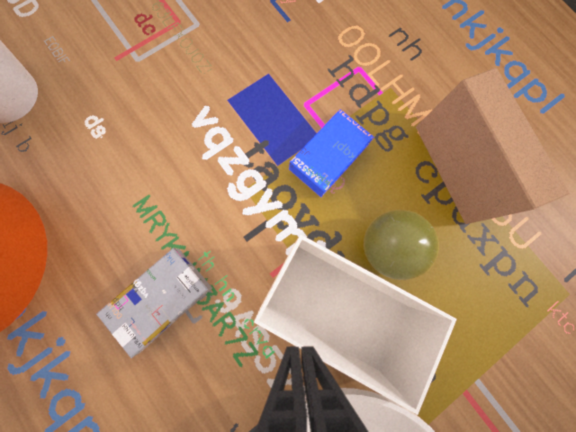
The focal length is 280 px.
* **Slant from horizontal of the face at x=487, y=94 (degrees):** 0°
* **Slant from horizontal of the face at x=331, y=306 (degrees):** 0°
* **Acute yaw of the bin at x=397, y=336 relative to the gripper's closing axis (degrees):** 28°
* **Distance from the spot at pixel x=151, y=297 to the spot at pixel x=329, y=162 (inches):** 5.5 inches
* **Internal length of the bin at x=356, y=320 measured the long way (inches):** 3.3 inches
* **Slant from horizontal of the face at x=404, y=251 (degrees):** 22°
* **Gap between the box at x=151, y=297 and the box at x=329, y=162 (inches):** 3.6 inches
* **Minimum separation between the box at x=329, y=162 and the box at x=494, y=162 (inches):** 1.6 inches
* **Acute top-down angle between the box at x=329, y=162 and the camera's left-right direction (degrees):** 48°
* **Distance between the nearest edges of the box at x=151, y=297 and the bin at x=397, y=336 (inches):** 1.3 inches
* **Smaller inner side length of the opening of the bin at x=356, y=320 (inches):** 1.8 inches
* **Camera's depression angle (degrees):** 80°
